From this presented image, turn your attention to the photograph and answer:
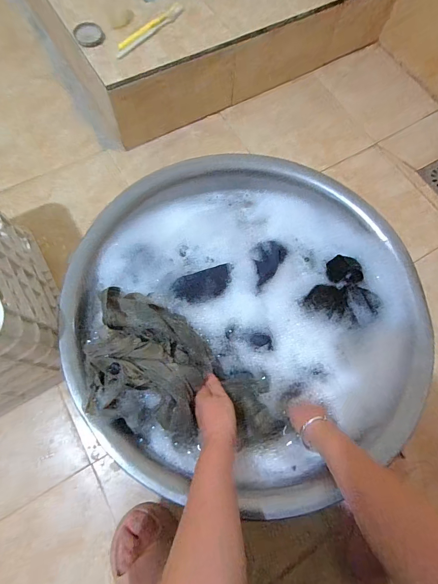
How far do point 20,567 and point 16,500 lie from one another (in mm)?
100

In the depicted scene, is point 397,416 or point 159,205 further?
point 159,205

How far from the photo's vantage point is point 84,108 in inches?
32.04

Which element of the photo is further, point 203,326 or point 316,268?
point 316,268

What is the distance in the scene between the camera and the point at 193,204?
58.5 cm

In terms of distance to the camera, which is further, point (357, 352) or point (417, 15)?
point (417, 15)

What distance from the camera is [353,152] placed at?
2.621 ft

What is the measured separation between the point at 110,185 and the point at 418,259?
2.363ft

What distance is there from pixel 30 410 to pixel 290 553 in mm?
517

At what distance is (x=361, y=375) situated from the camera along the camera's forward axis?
47.9 centimetres

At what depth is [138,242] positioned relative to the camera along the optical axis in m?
0.53

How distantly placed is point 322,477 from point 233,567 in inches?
7.95

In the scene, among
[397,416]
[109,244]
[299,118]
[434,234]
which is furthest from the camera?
[299,118]

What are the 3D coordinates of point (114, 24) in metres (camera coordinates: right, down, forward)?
(-0.223, -0.569, 0.673)

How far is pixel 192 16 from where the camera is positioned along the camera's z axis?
685 millimetres

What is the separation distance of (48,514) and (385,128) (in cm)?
115.7

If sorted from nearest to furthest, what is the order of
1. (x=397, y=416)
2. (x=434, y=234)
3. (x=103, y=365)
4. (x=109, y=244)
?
(x=103, y=365), (x=397, y=416), (x=109, y=244), (x=434, y=234)

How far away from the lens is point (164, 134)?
2.558 ft

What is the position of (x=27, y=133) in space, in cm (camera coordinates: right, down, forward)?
(-47.7, -39.4, 78.6)

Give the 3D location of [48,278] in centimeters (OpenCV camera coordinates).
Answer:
(-34.0, -2.6, 63.2)

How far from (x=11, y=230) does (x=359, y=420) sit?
67.6 centimetres

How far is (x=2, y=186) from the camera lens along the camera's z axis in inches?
28.01

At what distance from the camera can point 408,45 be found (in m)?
0.90
